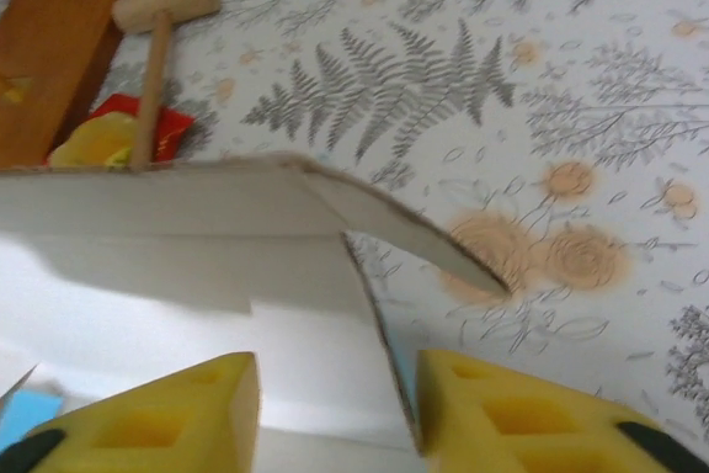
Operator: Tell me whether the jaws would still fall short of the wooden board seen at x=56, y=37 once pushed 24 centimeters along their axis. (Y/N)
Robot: Y.
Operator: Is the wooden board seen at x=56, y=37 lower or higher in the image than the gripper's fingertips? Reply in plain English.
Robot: In the image, the wooden board seen at x=56, y=37 appears higher than the gripper's fingertips.
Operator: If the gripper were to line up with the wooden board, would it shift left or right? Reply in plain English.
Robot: That's left.
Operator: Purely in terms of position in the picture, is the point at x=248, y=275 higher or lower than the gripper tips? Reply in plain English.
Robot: The point at x=248, y=275 is higher in the picture.
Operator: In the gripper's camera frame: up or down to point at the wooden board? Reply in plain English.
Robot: Shift up, then it points at the wooden board.
